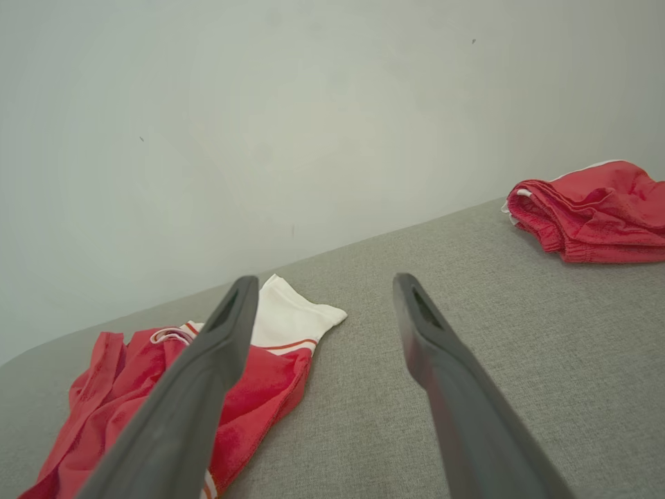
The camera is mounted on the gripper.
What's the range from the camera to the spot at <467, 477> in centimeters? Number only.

6.0

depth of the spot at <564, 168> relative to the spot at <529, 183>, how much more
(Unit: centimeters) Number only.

24.4

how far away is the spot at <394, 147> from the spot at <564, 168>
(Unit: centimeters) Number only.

29.4

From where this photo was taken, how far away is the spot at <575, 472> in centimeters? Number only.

16.0

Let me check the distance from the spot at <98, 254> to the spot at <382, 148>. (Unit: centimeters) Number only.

59.3

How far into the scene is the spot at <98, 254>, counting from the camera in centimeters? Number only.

68.1

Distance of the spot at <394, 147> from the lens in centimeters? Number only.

57.2

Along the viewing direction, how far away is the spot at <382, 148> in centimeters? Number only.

57.4

